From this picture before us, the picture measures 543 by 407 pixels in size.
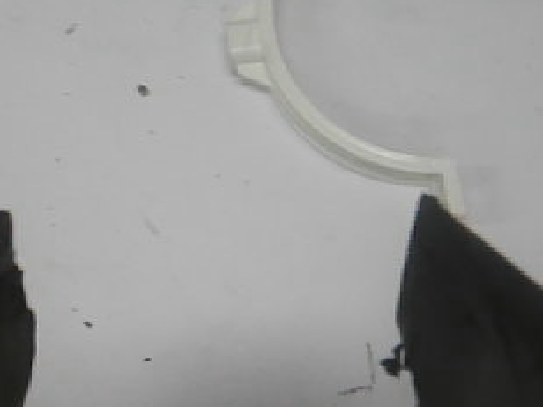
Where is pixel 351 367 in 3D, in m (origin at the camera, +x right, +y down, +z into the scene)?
(0.027, 0.054, 0.306)

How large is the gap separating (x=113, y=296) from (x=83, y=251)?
19 millimetres

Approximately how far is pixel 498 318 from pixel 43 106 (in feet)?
0.825

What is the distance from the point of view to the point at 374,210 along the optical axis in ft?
1.041

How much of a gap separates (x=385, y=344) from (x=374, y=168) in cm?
6.1

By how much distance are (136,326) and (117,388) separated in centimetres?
2.1

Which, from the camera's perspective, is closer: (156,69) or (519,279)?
(519,279)

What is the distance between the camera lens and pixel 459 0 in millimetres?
336

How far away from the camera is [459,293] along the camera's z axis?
0.107 metres

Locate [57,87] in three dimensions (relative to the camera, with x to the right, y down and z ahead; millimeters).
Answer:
(-81, -43, 320)

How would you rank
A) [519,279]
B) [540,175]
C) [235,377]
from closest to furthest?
[519,279], [235,377], [540,175]

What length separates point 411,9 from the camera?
1.096 feet

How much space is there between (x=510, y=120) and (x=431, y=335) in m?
0.226

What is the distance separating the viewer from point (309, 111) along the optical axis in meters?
0.320

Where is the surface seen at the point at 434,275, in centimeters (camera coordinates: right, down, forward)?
(2.1, 0.9, 11.5)

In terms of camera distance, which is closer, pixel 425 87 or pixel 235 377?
pixel 235 377

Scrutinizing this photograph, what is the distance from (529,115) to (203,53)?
0.124 meters

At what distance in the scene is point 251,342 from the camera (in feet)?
1.003

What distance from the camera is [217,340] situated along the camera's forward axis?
30.5cm

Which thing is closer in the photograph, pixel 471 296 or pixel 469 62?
pixel 471 296

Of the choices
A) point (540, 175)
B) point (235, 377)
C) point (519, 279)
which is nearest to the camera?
point (519, 279)

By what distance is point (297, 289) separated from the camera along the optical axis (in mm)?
310

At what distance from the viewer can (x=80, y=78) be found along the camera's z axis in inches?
12.64
